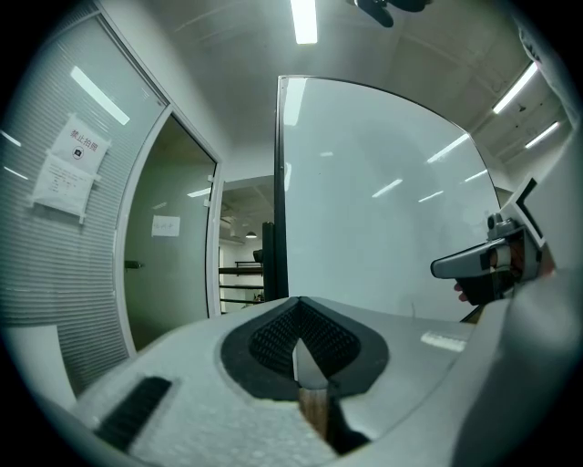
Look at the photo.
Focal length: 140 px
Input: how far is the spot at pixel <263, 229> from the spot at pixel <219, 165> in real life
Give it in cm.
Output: It comes to 182.5 centimetres.
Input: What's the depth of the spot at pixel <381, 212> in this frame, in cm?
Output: Roughly 24.7 centimetres from the viewpoint.
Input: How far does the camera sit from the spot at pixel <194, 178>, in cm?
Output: Roughly 121.2 centimetres from the viewpoint.
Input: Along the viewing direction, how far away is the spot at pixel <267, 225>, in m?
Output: Depth: 0.226 metres.
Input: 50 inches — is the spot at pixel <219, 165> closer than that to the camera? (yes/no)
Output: no
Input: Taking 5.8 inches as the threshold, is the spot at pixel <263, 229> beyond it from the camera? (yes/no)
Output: yes
